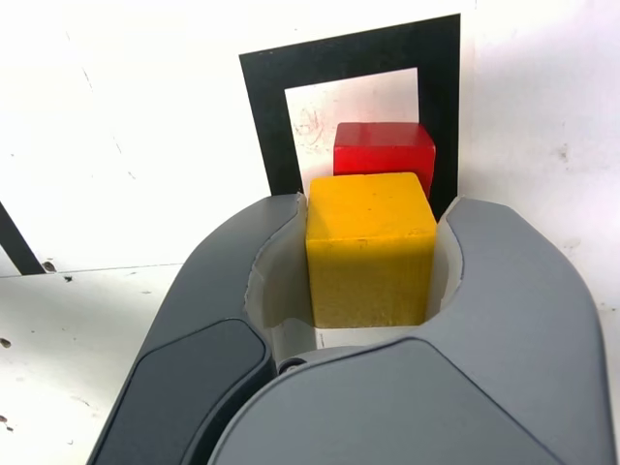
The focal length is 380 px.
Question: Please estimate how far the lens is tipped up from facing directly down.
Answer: 30 degrees

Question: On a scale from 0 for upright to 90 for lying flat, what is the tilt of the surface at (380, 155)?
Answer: 85 degrees

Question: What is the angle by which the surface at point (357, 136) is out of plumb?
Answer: 1 degree

